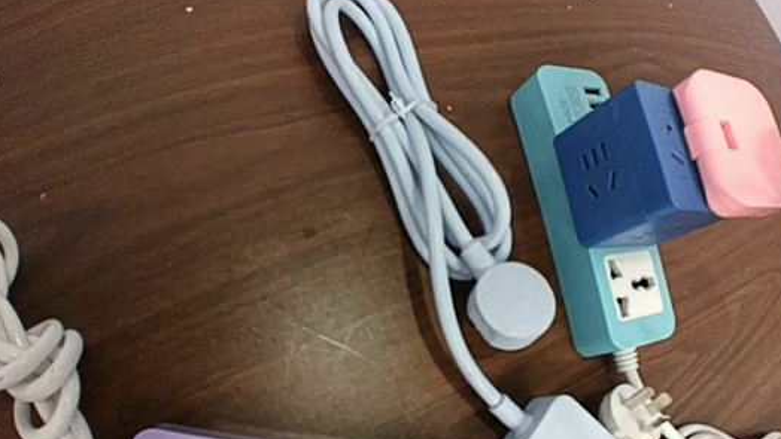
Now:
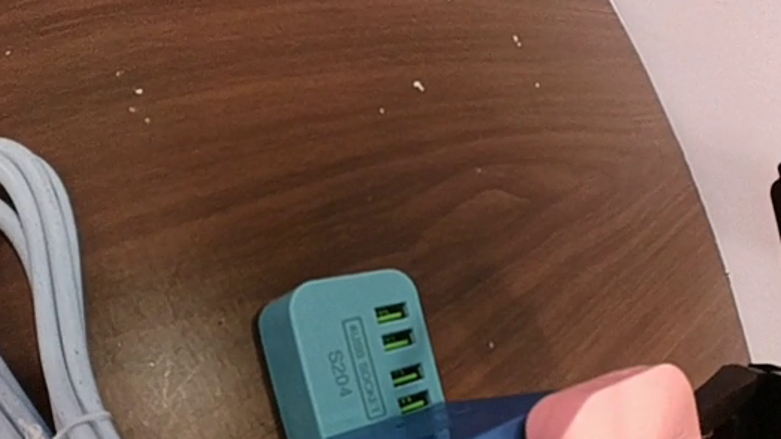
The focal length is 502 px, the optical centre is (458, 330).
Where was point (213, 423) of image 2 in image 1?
[484, 145]
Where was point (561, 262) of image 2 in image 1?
hidden
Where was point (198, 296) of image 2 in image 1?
[474, 81]
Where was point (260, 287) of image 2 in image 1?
[509, 83]
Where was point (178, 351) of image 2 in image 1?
[463, 105]
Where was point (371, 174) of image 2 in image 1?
[568, 39]
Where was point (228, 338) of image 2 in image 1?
[493, 104]
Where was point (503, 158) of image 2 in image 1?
[651, 45]
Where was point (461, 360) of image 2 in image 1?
hidden
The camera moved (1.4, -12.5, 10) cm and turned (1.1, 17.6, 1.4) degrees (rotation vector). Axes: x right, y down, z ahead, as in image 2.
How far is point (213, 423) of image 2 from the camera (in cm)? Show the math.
Match in image 1: (484, 145)
Lens distortion: too large to triangulate
Depth ~ 15.1 cm
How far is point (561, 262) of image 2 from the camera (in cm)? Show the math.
Match in image 1: hidden, so can't triangulate
Depth ~ 28.3 cm
